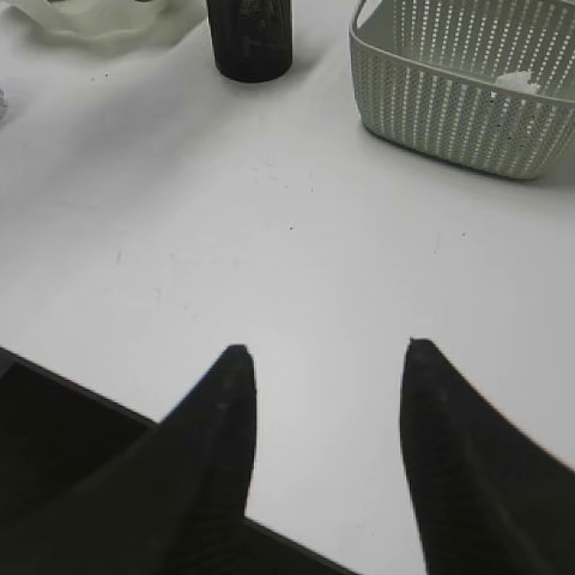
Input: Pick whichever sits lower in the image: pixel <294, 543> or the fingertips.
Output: pixel <294, 543>
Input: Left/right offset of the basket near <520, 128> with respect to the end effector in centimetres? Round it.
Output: right 15
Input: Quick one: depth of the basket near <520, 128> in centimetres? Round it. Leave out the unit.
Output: 44
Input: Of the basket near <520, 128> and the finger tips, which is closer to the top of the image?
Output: the basket near <520, 128>
